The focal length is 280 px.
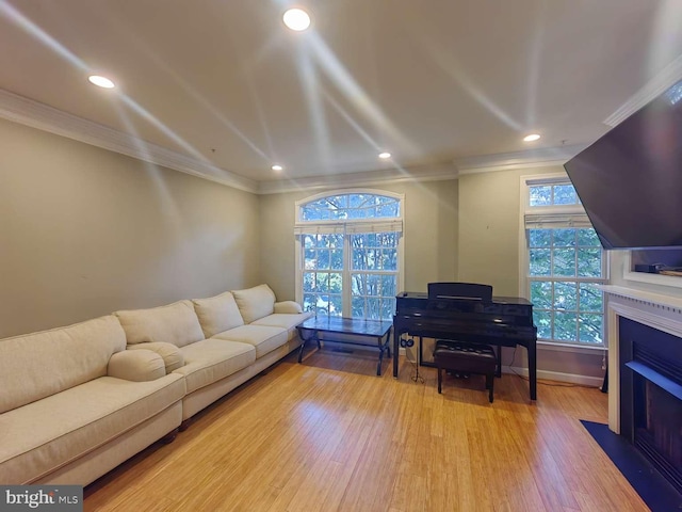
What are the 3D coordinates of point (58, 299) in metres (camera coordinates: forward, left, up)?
(2.37, 2.36, -0.36)

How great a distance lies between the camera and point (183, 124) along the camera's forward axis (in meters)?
2.56

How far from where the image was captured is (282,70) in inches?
70.6

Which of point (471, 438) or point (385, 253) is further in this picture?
point (385, 253)

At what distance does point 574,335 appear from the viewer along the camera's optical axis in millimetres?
3174

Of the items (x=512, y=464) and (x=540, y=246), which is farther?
(x=540, y=246)

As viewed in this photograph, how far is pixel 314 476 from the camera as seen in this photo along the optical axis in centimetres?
185

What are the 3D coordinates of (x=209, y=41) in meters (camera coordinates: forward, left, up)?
(1.52, 0.70, 1.15)

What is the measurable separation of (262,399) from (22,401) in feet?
5.47

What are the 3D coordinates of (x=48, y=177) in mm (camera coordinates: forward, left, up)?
(2320, 2386, 639)

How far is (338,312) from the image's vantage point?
14.8 feet

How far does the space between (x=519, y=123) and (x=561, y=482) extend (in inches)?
106

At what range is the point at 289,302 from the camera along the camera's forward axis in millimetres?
4367

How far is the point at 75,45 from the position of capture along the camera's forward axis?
157 cm

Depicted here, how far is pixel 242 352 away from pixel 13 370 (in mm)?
1535

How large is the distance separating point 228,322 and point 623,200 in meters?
3.87

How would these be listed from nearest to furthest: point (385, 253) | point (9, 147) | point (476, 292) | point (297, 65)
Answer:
point (297, 65)
point (9, 147)
point (476, 292)
point (385, 253)

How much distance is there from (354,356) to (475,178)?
111 inches

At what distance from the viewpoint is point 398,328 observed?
327 cm

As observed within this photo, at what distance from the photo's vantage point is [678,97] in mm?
1330

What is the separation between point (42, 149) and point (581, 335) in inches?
213

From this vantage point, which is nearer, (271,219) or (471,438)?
(471,438)

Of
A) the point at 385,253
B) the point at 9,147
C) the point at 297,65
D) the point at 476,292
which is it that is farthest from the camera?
the point at 385,253
